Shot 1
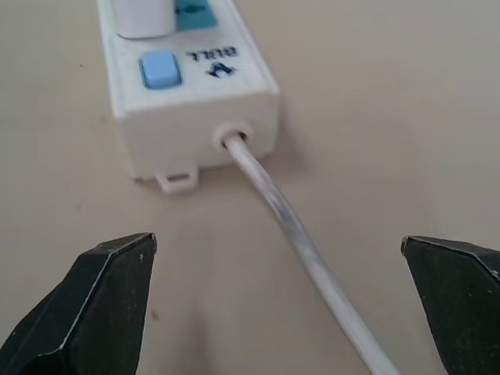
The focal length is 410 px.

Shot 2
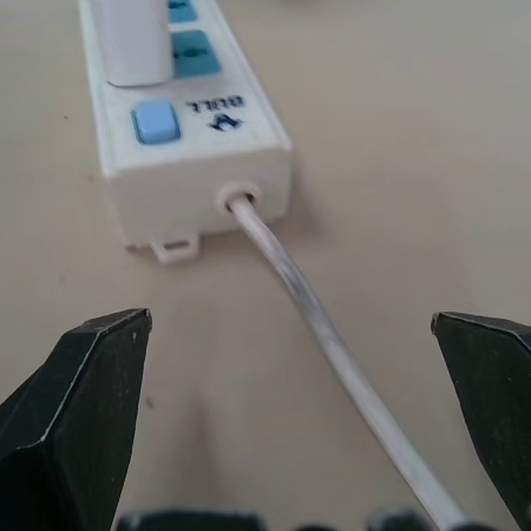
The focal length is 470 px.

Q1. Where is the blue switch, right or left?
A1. left

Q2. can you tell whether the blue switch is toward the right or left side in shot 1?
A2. left

